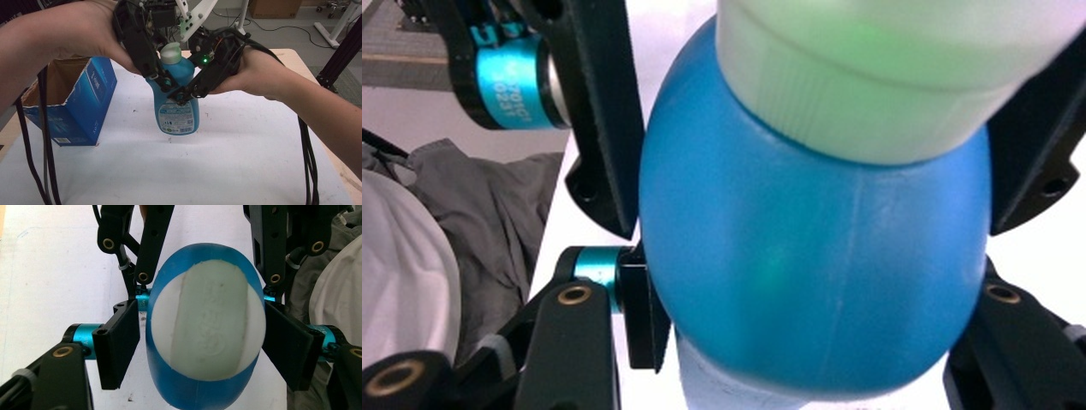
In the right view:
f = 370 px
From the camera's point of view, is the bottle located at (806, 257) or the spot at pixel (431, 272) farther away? the spot at pixel (431, 272)
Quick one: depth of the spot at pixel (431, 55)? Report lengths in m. 1.304 m
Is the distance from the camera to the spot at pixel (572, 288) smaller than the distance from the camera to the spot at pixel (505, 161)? yep
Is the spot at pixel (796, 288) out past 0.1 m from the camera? nope
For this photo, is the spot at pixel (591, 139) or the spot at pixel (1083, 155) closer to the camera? the spot at pixel (591, 139)
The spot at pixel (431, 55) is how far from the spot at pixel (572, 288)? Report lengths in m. 1.684 m
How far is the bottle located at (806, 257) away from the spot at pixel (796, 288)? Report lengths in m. 0.004 m
